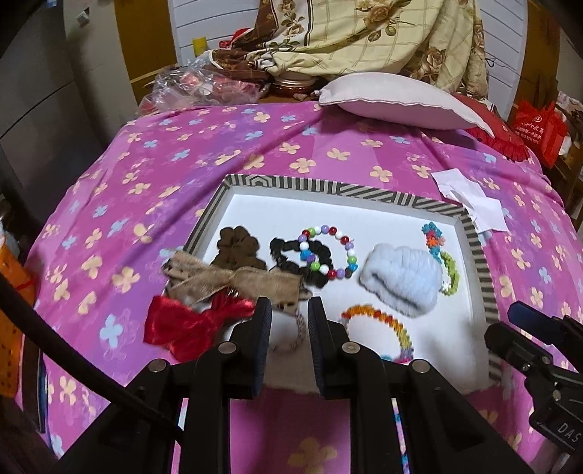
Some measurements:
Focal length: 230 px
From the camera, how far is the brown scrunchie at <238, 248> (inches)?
9.1 inches
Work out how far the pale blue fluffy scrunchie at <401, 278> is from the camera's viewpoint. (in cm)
18.7 centimetres
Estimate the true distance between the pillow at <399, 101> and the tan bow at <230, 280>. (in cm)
42.2 centimetres
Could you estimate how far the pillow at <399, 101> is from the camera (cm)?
35.0 centimetres
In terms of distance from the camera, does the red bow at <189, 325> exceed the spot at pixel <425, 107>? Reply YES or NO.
NO
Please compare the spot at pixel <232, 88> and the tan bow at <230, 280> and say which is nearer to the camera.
the tan bow at <230, 280>
